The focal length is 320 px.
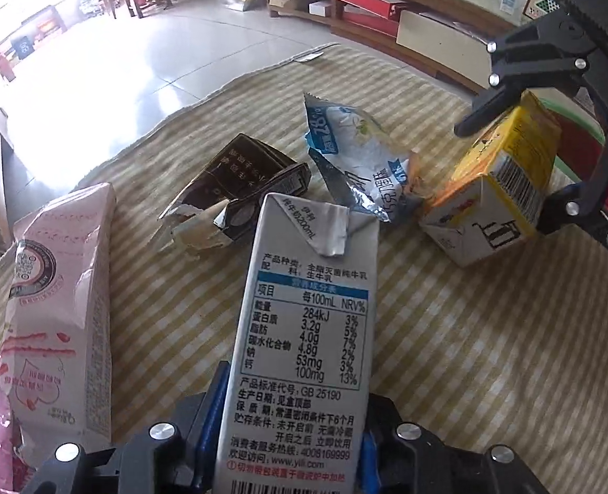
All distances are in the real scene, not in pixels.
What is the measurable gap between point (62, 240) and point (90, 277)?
0.03m

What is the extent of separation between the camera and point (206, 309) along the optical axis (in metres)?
0.15

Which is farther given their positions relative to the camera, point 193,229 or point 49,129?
point 49,129

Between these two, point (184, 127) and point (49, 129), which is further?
point (49, 129)

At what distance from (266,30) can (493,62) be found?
1632 mm

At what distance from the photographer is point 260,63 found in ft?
3.84

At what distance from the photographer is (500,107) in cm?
16.0

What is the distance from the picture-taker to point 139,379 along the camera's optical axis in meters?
0.13

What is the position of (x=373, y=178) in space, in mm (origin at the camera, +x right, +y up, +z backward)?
(36, 36, -164)

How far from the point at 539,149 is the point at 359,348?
15.1 cm

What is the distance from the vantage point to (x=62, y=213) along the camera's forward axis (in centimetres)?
14.5

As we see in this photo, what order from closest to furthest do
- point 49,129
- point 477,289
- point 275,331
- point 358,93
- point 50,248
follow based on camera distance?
point 275,331, point 50,248, point 477,289, point 358,93, point 49,129

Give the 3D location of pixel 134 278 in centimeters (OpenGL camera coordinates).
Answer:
(-9.2, -1.5, -15.9)

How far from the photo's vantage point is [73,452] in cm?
5.3

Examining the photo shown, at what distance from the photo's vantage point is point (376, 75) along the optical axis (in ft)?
0.88

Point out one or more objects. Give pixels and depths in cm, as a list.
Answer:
- striped cloth (523, 358): 13.5 cm
- white milk carton (304, 342): 8.2 cm
- pink packet (62, 305): 10.6 cm

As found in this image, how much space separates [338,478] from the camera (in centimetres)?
6.7

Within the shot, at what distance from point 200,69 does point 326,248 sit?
1.40 meters
